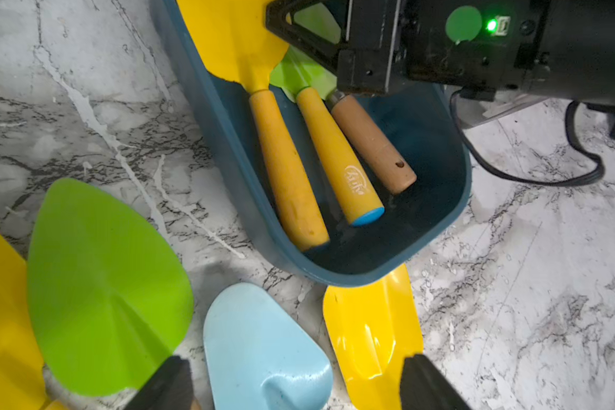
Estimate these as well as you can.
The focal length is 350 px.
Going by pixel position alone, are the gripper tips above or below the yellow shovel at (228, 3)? Below
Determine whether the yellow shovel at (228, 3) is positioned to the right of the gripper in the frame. No
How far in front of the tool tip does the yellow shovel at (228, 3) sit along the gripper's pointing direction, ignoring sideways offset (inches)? 7.4
